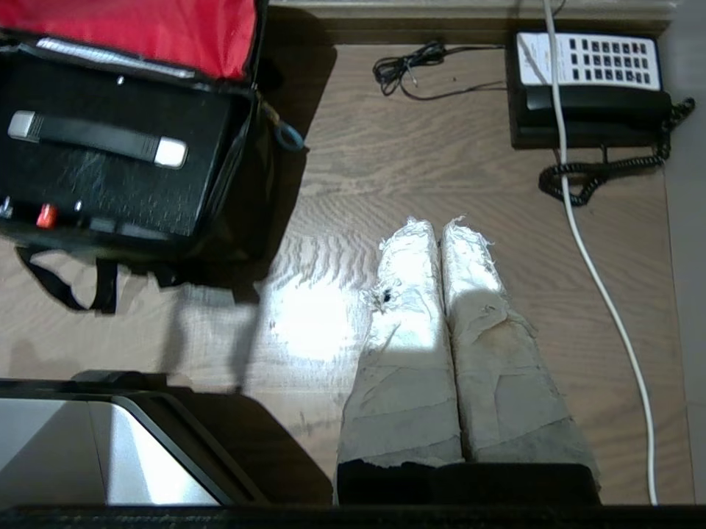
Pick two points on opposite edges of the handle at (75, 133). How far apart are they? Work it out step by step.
Actual span ≈ 20.3 cm
Opposite edges: (10, 121), (185, 154)
Span in pixels = sqrt((185 - 10)^2 + (154 - 121)^2) = 178 px
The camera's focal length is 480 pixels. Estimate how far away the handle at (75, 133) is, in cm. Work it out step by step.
Distance = focal length * actual span / span in pixels = 480 * 20.3 / 178 = 54.7 cm
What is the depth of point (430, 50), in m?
0.695
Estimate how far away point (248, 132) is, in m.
0.520
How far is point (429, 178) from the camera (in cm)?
67.8
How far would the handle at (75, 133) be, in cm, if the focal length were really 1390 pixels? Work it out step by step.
Distance = focal length * actual span / span in pixels = 1390 * 20.3 / 178 = 158.5 cm
